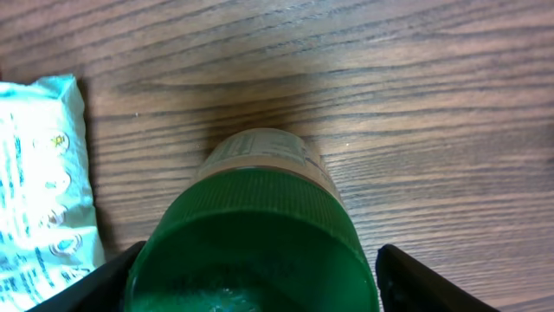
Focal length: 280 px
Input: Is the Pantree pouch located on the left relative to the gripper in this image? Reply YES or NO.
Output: YES
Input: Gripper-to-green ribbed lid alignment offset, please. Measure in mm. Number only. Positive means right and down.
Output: [-4, -25]
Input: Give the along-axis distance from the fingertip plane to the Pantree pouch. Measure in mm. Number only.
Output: 30
